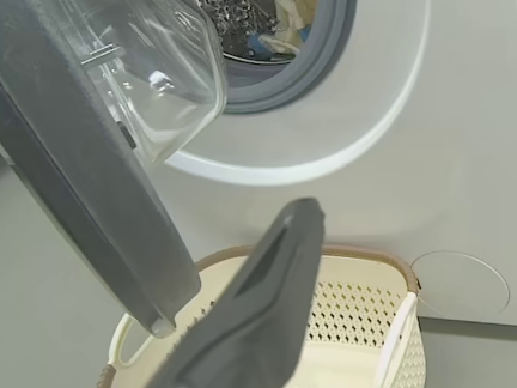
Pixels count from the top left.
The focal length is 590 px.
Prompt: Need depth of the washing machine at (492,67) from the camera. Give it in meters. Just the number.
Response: 0.408

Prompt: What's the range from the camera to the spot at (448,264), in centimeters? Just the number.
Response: 57.3

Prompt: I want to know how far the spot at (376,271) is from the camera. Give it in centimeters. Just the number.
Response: 60.9

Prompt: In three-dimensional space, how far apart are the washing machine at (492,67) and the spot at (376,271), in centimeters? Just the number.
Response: 27.1

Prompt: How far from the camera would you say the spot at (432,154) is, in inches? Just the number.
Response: 19.4

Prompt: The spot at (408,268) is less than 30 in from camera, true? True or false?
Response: True

